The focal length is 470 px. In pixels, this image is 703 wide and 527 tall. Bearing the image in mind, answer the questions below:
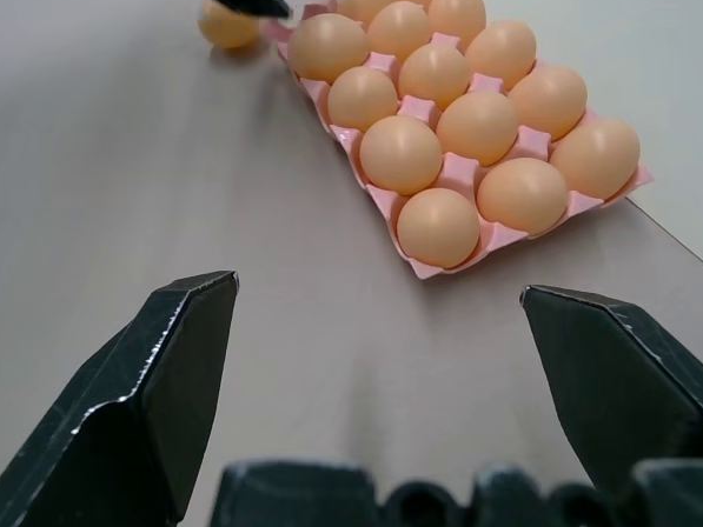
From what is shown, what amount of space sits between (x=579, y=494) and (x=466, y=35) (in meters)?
0.273

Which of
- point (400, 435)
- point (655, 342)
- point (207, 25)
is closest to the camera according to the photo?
point (655, 342)

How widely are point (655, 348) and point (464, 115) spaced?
0.185 metres

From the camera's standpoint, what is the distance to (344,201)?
266 millimetres

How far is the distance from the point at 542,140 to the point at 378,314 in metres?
0.119

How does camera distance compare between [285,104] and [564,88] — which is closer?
[564,88]

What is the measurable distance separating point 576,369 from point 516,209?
0.139 meters

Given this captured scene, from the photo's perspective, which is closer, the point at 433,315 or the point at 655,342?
the point at 655,342

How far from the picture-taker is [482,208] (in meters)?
0.222

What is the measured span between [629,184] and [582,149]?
0.030 meters

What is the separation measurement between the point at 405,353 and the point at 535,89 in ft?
0.484

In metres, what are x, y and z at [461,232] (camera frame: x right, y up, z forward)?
(0.047, 0.014, 0.204)

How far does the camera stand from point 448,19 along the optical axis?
27.0 centimetres

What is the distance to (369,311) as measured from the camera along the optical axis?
0.742ft

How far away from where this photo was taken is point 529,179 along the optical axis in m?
0.210

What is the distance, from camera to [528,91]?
0.780ft

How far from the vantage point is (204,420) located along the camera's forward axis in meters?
0.077

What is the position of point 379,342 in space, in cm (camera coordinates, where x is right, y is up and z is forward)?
(1.3, -3.7, 21.7)

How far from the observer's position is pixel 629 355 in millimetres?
68

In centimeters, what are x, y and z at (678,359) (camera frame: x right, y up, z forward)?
(4.6, -1.3, 6.5)

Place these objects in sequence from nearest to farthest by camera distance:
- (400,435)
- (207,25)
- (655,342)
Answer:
(655,342) → (400,435) → (207,25)

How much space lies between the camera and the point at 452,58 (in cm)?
24.9

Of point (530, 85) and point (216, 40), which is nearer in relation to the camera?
point (530, 85)
